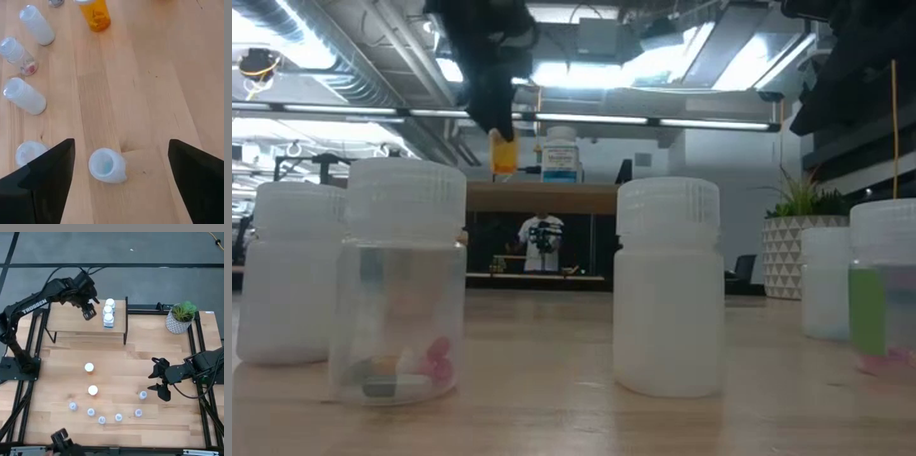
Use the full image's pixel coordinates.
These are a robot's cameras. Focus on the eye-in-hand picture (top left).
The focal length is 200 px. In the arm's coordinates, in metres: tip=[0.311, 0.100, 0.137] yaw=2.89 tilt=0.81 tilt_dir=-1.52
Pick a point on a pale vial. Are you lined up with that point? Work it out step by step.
Pale vial: at (107, 166)
Spot straight below the gripper: (151, 174)
Offset right in the image ≈ -0.037 m
Offset up in the image ≈ 0.003 m
Image right, in the arm's axes = (cos(yaw), sin(yaw)) = (cos(2.89), sin(2.89)) = (-0.969, 0.249)
Image up, in the arm's axes = (-sin(yaw), cos(yaw)) = (-0.249, -0.969)
Move = offset right × image right + offset up × image up = -0.037 × (-0.969, 0.249) + 0.003 × (-0.249, -0.969) = (0.035, -0.012) m
Goal = tip + move = (0.311, 0.100) + (0.035, -0.012) = (0.346, 0.088) m
Length of the move = √(0.035² + (-0.012)²) = 0.037 m
Lined up (within 0.02 m)? 0.037 ≥ 0.02, so no
